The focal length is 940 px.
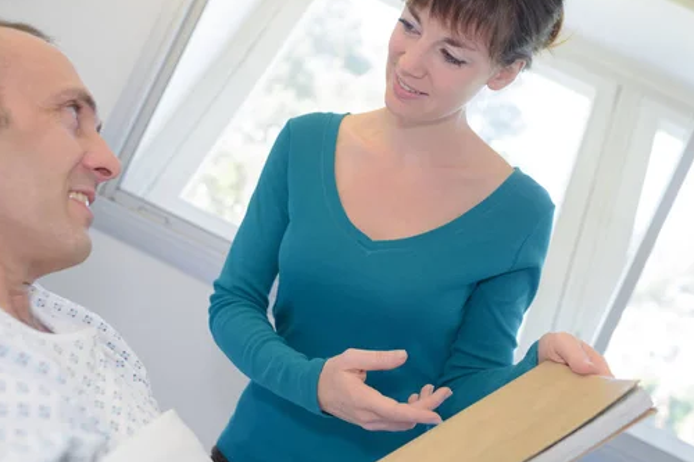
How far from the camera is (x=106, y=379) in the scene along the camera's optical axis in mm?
1071

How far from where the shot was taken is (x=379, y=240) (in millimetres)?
1281

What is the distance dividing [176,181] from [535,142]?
2.96 ft

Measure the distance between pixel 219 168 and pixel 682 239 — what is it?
3.74ft

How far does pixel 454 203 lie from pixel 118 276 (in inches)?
41.9

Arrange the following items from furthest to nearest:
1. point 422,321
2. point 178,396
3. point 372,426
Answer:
point 178,396, point 422,321, point 372,426

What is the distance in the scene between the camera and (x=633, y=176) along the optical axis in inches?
90.7

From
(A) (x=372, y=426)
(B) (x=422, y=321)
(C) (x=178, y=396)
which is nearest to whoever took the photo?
(A) (x=372, y=426)

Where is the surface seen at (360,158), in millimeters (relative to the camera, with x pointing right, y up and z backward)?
(19, 106, -1381)

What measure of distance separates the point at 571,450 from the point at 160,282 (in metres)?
1.41

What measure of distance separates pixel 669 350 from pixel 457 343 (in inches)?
44.3

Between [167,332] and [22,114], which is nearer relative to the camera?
[22,114]

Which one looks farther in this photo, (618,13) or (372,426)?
(618,13)

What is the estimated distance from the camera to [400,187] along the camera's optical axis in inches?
53.2

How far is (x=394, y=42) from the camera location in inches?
49.0

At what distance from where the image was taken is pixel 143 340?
213cm

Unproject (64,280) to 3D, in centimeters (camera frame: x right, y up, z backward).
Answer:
(-65, -12, -216)

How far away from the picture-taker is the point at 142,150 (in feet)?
7.45

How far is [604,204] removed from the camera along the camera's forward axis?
7.59 feet

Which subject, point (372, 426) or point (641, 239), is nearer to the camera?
point (372, 426)

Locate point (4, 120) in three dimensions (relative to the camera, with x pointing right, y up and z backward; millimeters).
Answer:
(-384, 125, -1051)

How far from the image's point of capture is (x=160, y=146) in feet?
7.64

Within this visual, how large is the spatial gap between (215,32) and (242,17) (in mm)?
111
